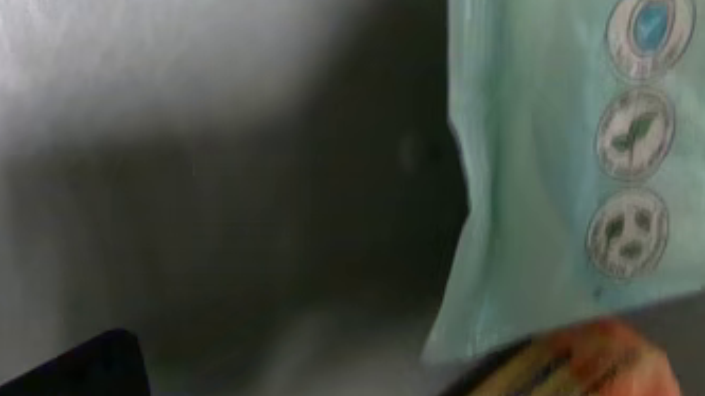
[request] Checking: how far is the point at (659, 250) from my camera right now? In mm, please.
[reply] 103 mm
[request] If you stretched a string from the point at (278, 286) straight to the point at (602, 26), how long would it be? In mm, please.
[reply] 62 mm
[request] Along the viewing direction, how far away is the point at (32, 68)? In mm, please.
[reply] 90 mm
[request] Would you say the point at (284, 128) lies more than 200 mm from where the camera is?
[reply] nope
